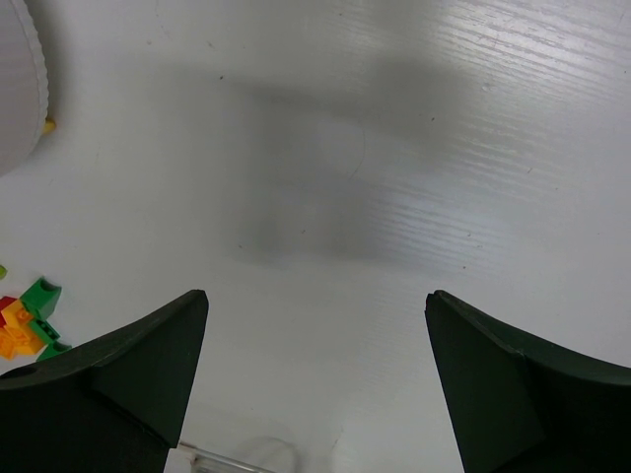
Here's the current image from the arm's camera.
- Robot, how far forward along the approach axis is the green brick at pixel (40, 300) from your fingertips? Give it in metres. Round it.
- About 0.07 m
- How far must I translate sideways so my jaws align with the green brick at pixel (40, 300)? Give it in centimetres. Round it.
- Left 19 cm
